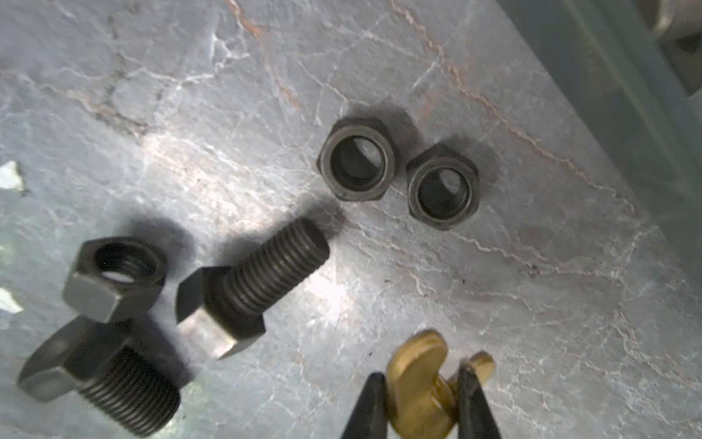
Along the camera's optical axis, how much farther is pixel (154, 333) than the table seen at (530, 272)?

0.021 m

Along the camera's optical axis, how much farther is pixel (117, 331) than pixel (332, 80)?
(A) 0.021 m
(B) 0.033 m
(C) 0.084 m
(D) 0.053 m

A

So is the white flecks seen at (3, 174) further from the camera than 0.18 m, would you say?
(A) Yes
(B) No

B

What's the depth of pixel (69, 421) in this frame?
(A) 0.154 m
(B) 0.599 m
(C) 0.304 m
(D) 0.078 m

A

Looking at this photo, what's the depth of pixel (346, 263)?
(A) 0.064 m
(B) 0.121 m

B

